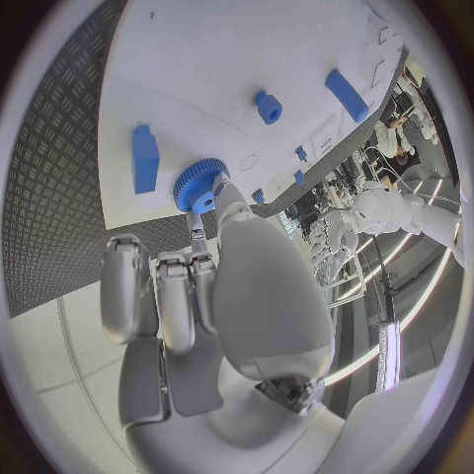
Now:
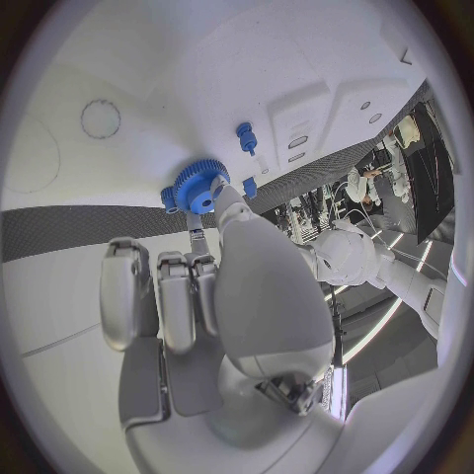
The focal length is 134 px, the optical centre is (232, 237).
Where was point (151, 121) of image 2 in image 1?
[263, 158]
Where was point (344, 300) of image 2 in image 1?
[396, 269]
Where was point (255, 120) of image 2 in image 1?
[302, 143]
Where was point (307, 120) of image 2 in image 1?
[328, 131]
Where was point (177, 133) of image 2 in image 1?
[271, 160]
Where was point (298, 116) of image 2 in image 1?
[323, 132]
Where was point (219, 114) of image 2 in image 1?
[289, 147]
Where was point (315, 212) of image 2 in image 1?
[350, 181]
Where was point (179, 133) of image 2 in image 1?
[271, 160]
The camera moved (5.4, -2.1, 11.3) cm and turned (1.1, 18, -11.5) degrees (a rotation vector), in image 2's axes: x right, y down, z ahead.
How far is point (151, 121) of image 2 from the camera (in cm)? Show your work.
In image 1: (263, 158)
Lens distortion: too large to triangulate
Estimated depth ≈ 6.1 cm
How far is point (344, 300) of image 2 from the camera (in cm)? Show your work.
In image 1: (396, 269)
Lens distortion: too large to triangulate
Estimated depth ≈ 273.4 cm
